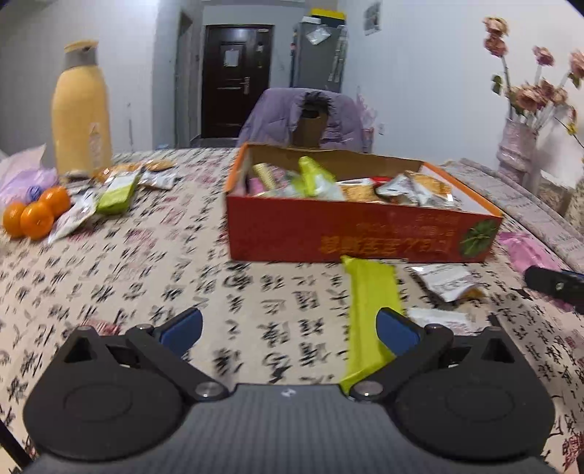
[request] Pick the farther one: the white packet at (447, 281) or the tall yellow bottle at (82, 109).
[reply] the tall yellow bottle
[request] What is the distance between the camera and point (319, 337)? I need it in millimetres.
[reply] ~193 millimeters
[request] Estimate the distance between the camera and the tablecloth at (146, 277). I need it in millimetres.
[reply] ~228 millimeters
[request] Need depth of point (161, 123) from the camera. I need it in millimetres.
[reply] ~2547 millimeters
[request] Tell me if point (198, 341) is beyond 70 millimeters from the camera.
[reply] yes
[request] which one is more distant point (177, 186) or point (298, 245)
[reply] point (177, 186)
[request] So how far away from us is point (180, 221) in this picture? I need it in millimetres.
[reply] ~324 millimeters
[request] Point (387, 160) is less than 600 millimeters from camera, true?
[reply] yes
